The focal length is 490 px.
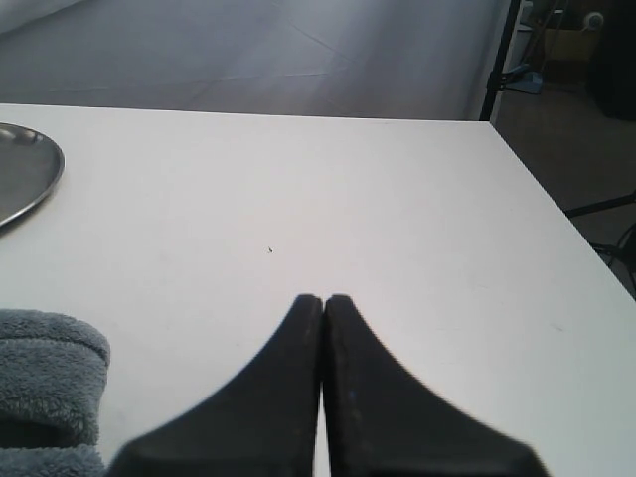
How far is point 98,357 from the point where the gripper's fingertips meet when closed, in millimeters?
180

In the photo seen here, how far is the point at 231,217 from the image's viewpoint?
464 millimetres

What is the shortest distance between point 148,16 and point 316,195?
0.715 m

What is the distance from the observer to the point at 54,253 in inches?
15.83

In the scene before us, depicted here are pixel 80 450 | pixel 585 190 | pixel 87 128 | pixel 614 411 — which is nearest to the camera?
pixel 80 450

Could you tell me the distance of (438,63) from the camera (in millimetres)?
1078

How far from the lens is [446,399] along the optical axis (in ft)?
1.033

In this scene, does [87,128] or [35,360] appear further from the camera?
[87,128]

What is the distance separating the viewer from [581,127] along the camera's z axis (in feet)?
8.650

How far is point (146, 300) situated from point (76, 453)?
16.7 centimetres

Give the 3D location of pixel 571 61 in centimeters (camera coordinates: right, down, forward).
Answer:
(169.6, -105.1, 330.0)

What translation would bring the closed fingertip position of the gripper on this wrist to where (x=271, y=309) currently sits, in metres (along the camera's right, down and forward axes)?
(-0.036, 0.035, 0.248)

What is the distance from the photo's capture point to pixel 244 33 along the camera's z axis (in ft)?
3.392

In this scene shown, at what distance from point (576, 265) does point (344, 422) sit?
1.436ft

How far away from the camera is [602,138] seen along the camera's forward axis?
2.543 m

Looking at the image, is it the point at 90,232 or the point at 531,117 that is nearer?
the point at 90,232

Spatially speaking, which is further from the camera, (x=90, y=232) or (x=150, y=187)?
(x=150, y=187)

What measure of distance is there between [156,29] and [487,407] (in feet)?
3.197

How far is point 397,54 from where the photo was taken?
106.4 cm

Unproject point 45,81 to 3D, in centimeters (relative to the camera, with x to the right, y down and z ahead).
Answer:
(-57.8, -29.0, 105.0)

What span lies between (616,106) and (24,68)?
2929 millimetres

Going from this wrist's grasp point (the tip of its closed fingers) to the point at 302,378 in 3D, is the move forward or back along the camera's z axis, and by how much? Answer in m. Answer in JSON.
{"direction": "back", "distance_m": 0.043}

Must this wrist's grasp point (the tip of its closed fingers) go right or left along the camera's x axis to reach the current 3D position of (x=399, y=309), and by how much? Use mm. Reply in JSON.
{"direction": "right", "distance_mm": 62}

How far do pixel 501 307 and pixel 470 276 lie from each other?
38 millimetres

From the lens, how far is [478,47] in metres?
1.068

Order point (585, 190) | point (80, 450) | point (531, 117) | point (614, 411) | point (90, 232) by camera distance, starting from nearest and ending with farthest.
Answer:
point (80, 450), point (614, 411), point (90, 232), point (585, 190), point (531, 117)

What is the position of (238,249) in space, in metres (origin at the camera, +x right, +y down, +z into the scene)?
(-0.069, 0.027, 0.424)
